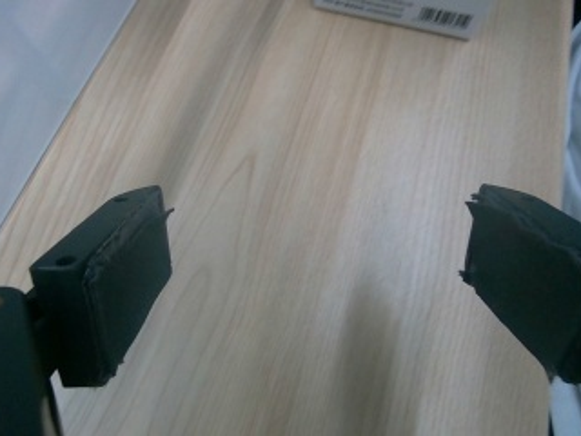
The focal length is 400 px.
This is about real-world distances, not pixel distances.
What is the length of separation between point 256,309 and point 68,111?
0.381 feet

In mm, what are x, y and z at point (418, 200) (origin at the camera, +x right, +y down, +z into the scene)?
(51, -7, 156)

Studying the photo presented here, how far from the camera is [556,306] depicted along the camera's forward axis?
0.072 metres

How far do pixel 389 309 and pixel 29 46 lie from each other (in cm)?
19.3

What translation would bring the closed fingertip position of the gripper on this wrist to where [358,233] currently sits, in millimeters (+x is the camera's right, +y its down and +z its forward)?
(16, 4, 40)

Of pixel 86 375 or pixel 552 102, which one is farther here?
pixel 552 102

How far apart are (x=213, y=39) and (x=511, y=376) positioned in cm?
18.4

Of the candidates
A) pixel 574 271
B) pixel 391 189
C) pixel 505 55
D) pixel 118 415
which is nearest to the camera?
pixel 574 271

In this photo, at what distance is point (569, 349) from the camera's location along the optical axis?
6.9cm

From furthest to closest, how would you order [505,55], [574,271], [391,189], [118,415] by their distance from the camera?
[505,55] → [391,189] → [118,415] → [574,271]

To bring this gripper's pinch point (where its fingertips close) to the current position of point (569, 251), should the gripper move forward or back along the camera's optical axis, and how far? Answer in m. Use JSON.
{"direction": "back", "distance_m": 0.043}

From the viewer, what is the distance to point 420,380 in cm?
13.4

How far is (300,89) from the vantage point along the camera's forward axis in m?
0.173

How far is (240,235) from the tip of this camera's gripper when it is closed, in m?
0.049

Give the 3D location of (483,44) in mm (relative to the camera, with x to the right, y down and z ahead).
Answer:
(91, -81, 183)

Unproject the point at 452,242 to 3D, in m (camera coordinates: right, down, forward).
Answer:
(0.062, 0.009, 0.150)

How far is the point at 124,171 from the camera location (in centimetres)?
15.9

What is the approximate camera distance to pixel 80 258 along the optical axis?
68mm

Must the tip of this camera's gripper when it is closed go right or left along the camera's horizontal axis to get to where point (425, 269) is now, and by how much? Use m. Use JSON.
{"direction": "right", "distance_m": 0.040}

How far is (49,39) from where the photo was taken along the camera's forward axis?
18.0 centimetres

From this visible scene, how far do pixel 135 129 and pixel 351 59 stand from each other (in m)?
0.100

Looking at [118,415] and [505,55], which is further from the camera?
[505,55]

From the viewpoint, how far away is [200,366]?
13.5cm

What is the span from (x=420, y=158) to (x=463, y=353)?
0.251 ft

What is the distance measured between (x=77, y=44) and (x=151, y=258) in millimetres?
143

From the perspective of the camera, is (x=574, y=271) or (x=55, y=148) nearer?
(x=574, y=271)

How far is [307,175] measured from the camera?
0.523ft
